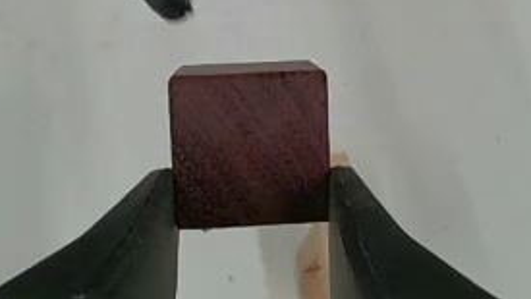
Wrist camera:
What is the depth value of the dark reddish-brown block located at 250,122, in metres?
0.144 m
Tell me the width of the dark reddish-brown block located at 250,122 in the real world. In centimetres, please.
2.9 cm
